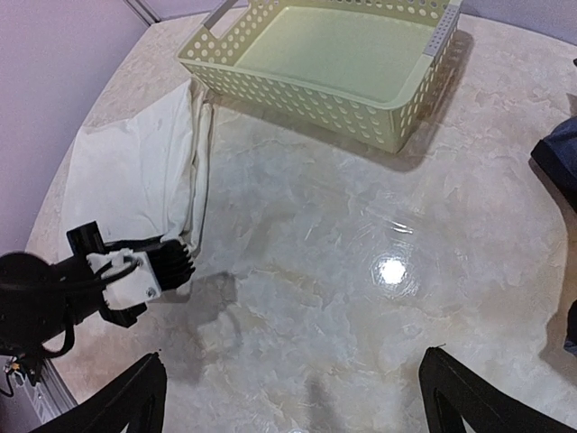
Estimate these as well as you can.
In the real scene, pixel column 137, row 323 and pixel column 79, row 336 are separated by 14cm, point to point.
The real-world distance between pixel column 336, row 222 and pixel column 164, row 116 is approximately 31cm.
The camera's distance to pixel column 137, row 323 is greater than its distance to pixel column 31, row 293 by 19cm.
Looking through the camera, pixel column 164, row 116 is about 42cm away.
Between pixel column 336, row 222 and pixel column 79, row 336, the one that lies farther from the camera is pixel column 79, row 336.
